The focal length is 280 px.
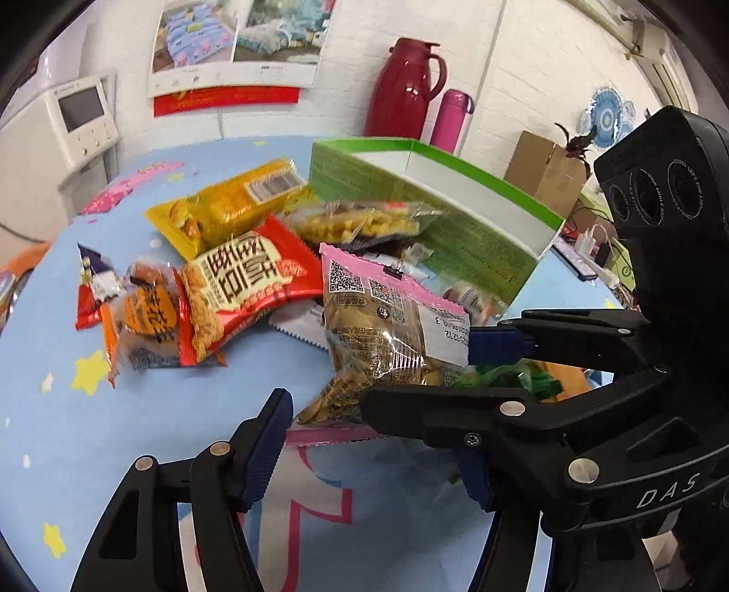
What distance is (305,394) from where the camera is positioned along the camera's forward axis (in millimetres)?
152

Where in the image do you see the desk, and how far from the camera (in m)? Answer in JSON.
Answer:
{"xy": [137, 433], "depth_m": 0.110}

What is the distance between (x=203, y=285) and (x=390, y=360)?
11.7 centimetres

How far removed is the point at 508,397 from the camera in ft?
0.218

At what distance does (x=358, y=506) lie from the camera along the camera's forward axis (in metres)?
0.116

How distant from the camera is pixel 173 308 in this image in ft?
0.442

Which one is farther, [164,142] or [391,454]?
[164,142]

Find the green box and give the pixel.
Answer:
[456,205]

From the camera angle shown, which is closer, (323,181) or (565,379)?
(565,379)

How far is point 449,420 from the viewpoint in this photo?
0.070 metres

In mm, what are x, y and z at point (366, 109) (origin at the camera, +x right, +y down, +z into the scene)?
(1, -518, 545)

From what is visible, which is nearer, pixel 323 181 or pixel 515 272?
pixel 515 272

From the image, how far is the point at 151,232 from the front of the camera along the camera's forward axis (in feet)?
0.745

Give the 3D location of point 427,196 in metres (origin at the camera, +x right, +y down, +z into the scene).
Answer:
(0.052, -0.103, 0.214)

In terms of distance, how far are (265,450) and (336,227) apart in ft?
0.447

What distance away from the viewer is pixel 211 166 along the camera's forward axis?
37.0 cm

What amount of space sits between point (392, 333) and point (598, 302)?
39.0cm

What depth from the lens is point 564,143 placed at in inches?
27.15

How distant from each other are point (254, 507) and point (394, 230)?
0.188 meters
